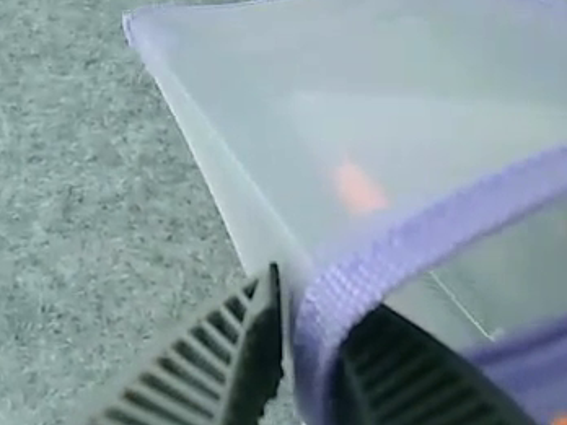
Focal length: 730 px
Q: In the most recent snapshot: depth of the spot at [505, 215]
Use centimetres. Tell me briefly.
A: The camera is 10.3cm from the spot at [505, 215].
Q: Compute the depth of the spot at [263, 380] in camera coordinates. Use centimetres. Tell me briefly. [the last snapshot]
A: Roughly 11.3cm from the viewpoint.
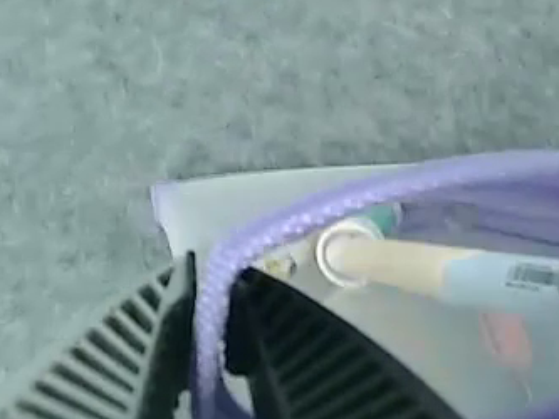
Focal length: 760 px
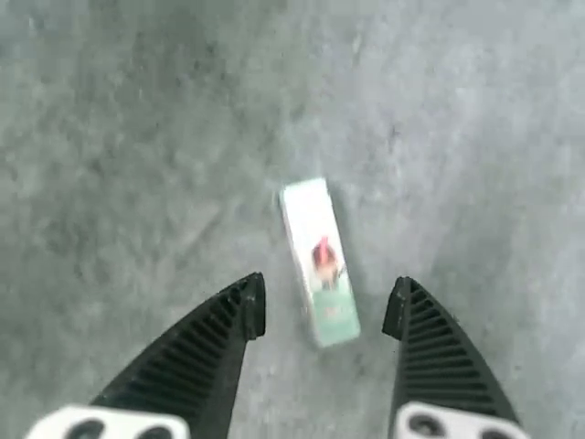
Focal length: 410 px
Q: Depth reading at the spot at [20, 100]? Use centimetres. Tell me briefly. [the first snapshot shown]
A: Its depth is about 30.5cm.
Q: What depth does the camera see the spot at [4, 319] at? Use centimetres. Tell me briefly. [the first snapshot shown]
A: It's 28.5cm away.
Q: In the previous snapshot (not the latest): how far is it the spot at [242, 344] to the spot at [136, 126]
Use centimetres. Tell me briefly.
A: I get 20.6cm.
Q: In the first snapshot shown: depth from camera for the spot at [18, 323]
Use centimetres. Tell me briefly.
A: Maybe 28.4cm.
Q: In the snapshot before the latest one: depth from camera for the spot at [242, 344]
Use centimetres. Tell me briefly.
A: About 11.5cm.
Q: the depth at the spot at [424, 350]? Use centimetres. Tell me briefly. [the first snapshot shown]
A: It's about 10.4cm away.
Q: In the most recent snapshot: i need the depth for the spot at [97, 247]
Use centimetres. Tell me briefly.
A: Its depth is about 15.8cm.
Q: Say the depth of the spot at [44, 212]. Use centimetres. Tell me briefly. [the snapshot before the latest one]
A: Around 29.8cm.
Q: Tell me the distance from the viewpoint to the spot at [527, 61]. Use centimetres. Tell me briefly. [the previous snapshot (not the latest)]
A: The depth is 32.2cm.
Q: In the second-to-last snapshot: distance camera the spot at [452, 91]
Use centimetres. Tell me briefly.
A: It's about 31.8cm away.
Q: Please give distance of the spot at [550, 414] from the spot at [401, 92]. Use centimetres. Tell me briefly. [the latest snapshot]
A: Straight line: 15.1cm.
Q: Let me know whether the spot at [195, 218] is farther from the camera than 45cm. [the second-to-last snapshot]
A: no
